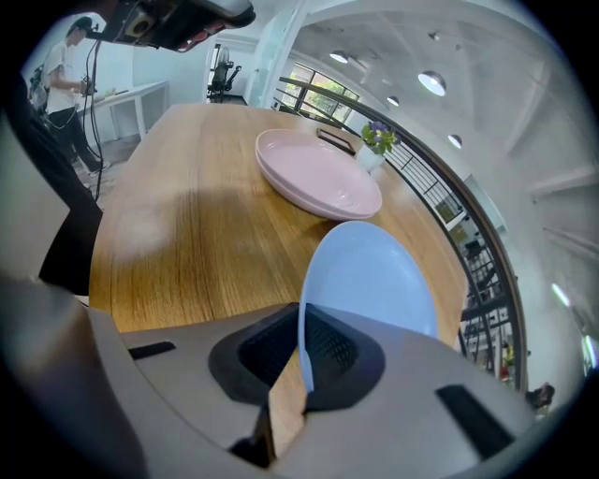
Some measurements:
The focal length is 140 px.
the pink plate near x=318, y=173 depth (from camera) (cm) = 27
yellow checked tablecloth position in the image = Not in this picture
